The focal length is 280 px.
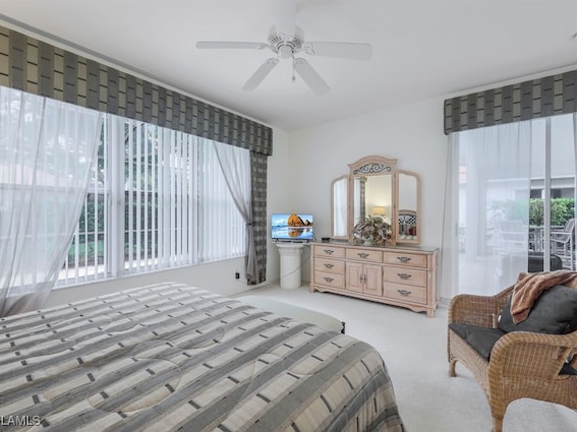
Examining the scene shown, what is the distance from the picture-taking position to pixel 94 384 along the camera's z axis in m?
0.99

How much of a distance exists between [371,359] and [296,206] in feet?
12.8

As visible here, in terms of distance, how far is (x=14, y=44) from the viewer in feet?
7.33

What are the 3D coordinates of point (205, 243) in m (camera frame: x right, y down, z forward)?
(-1.13, 0.37, 3.85)

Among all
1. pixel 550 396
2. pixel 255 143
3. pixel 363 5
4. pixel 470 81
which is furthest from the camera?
pixel 255 143

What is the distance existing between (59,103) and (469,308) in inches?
148

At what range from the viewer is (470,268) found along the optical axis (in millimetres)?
3383

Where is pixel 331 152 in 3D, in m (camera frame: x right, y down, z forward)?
(0.70, -1.03, 4.58)

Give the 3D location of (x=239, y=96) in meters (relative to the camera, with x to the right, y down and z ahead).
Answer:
(-0.61, -1.50, 3.54)

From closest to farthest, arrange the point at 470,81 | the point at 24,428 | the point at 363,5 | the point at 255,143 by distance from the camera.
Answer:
the point at 24,428
the point at 363,5
the point at 470,81
the point at 255,143

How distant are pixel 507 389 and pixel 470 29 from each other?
8.30ft

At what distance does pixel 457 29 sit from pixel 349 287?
3040mm

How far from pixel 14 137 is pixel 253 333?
2.50m

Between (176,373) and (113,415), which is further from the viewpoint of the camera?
(176,373)

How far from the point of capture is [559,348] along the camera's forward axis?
145 centimetres

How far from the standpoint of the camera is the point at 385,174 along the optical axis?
4006mm

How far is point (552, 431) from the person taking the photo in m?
1.53

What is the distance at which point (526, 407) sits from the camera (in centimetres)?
172

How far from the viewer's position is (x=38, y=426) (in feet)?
2.64

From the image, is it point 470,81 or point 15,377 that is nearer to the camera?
point 15,377

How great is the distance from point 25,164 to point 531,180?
4.81 metres

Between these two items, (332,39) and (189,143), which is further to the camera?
(189,143)

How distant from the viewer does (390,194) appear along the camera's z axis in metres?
3.97
